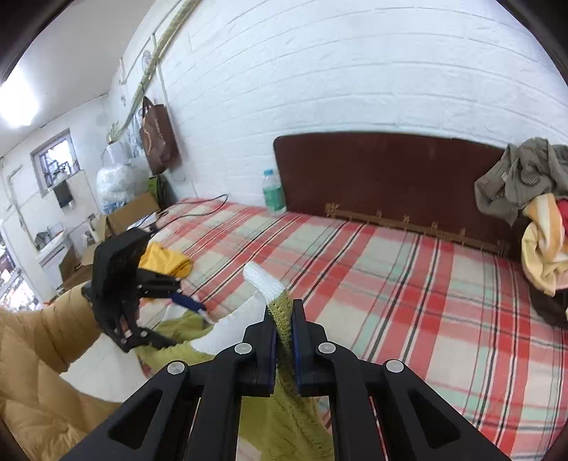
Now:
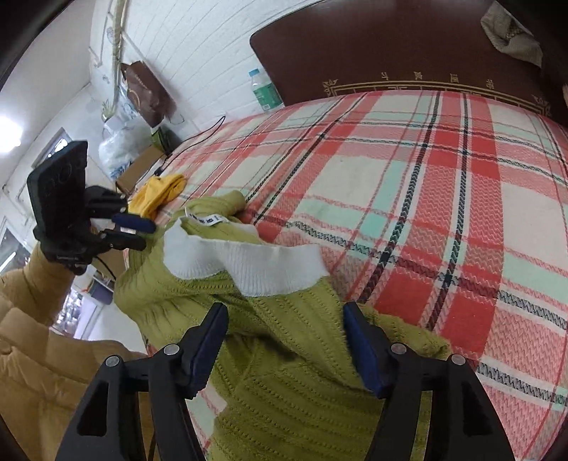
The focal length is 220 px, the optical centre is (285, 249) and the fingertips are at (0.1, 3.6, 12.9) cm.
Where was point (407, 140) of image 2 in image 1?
[383, 294]
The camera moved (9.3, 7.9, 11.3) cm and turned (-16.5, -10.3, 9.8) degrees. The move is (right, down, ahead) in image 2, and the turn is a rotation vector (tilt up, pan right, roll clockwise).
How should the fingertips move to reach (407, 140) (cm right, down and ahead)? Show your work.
In image 1: (383, 294)
Lens distortion: too large to triangulate
Depth by eye ~ 21.2 cm
Right of the camera ~ 14.8 cm
Down from the camera ~ -13.2 cm
From the fingertips = (right, down, depth) - fingertips = (14.8, -13.2, 21.2) - (0.1, 3.6, 12.9) = (14.7, -16.8, 8.3) cm
If I closed now, would that point be between the fingertips? no
